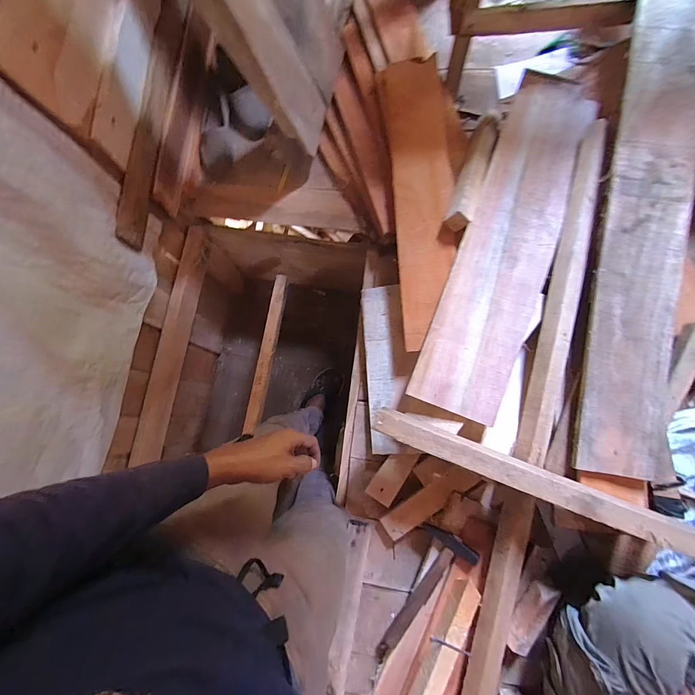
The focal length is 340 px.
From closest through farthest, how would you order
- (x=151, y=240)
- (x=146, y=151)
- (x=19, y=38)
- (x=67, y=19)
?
1. (x=19, y=38)
2. (x=67, y=19)
3. (x=146, y=151)
4. (x=151, y=240)

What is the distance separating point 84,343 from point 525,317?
0.89m

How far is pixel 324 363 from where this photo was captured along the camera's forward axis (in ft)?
4.13

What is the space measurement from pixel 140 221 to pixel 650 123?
1041 mm

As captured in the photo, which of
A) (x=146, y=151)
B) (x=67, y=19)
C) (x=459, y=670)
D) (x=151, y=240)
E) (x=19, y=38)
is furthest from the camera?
(x=151, y=240)

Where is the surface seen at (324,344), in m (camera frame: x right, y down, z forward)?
(-0.085, -0.010, 1.261)

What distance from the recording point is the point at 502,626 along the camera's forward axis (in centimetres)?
63.9

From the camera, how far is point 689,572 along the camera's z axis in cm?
68.7

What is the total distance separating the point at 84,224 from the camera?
2.035 ft

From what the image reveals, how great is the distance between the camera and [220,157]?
0.92 meters

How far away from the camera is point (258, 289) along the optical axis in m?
1.41

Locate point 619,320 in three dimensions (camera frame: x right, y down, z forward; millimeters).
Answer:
(503, -49, 627)

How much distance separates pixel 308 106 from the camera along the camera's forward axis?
0.77 meters

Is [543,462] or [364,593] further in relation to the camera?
[364,593]

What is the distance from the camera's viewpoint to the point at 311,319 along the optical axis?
1.28 metres

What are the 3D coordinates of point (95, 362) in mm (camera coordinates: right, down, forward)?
(-542, 33, 730)

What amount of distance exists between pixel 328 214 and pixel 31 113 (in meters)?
0.58

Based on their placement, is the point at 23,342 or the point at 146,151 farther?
the point at 146,151

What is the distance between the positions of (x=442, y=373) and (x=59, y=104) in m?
0.80

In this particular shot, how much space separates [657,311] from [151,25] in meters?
1.16

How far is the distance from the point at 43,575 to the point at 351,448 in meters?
0.62

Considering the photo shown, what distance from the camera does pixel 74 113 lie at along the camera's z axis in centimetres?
57.5

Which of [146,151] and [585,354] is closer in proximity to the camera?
[585,354]
